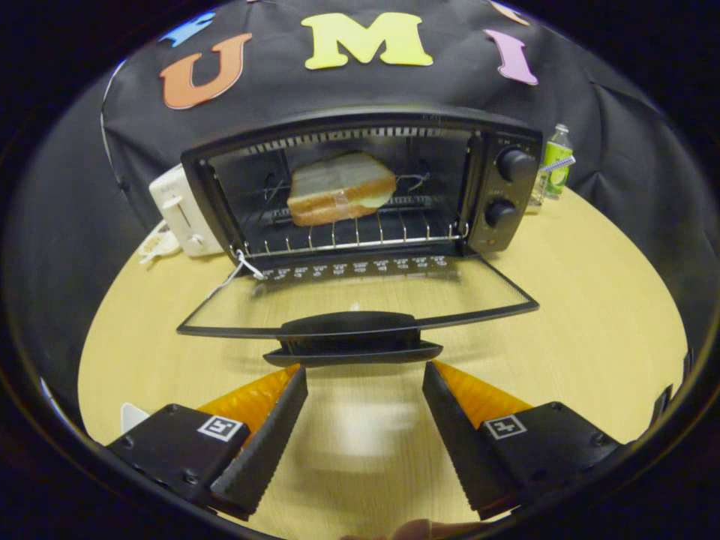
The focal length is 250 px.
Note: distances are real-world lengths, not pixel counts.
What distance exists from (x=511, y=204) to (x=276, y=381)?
0.264 m

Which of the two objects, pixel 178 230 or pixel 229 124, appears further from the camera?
pixel 229 124

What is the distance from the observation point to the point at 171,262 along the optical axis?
1.159 ft

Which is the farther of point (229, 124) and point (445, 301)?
point (229, 124)

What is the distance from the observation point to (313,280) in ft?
0.957

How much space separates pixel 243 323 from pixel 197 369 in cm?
8.1

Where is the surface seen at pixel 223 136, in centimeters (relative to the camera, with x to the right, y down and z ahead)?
(-11.6, -13.1, 15.4)

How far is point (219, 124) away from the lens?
1.536 ft

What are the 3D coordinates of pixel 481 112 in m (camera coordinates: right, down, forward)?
(0.110, -0.168, 0.160)

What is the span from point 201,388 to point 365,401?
6.46 inches

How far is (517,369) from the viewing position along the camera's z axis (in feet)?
0.587

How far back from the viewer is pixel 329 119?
15.6 centimetres

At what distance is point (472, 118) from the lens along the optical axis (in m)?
0.148

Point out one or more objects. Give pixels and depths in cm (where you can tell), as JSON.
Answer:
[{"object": "wooden table", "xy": [592, 316]}, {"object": "sandwich", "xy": [339, 189]}, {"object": "door handle", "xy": [352, 341]}, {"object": "wire rack", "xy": [352, 232]}, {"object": "white toaster", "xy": [180, 214], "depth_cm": 26.4}, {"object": "green bottle", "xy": [557, 181], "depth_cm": 35.6}]

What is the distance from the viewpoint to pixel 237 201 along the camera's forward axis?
23.2 centimetres

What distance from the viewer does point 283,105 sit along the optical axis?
47.0 centimetres

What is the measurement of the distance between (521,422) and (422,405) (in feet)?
0.411

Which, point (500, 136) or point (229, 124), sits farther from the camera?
point (229, 124)
